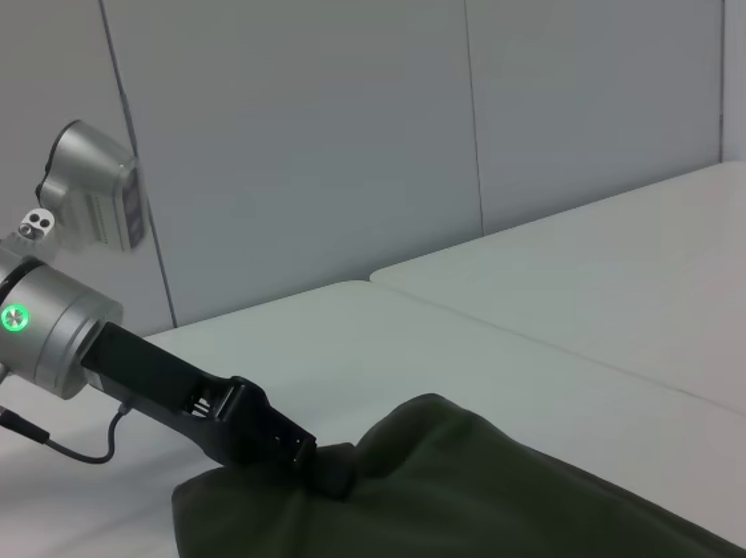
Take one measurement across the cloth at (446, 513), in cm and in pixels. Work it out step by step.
True span ≈ 25.3 cm
Endpoints: (174, 513), (670, 513)
Span in pixels = 670 − 174 = 496 px
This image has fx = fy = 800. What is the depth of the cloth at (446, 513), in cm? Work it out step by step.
Depth = focal length × true span / span in pixels = 800 × 25.3 / 496 = 40.8 cm
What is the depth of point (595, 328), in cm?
62.9
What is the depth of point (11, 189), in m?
0.710
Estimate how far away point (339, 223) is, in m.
0.864
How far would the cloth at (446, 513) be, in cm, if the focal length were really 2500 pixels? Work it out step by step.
Depth = focal length × true span / span in pixels = 2500 × 25.3 / 496 = 127.5 cm
